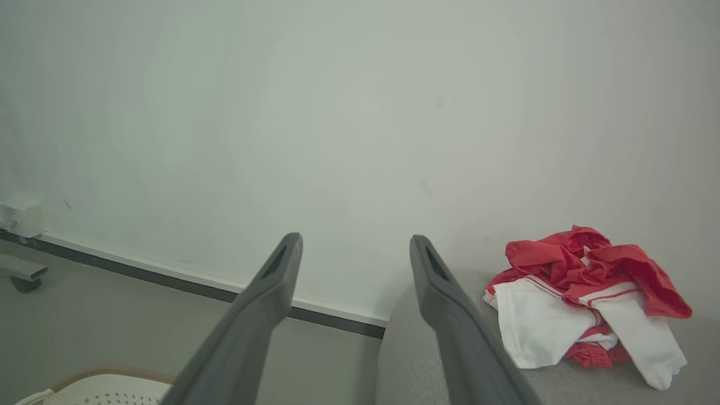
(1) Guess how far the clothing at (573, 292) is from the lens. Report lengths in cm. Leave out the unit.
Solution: 30.4
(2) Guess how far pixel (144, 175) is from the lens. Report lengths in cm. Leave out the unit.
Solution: 64.5
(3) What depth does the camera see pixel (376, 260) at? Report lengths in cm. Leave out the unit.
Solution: 66.5
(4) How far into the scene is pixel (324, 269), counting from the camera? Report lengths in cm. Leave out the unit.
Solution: 69.4
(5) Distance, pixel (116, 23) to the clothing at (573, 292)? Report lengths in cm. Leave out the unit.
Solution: 90.2
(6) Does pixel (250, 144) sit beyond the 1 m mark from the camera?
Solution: no
